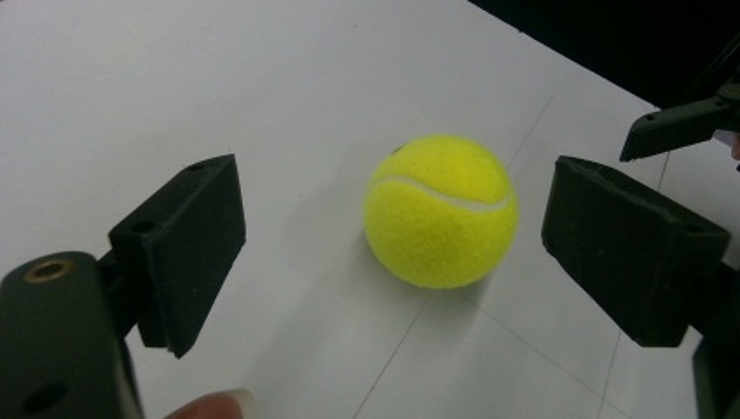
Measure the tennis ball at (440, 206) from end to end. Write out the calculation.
Actual span ≈ 6.1 cm
Endpoints: (440, 135), (440, 287)
Span in pixels = 287 − 135 = 152 px
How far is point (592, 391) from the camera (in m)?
0.177
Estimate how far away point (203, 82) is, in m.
0.222
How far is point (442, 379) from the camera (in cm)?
16.5
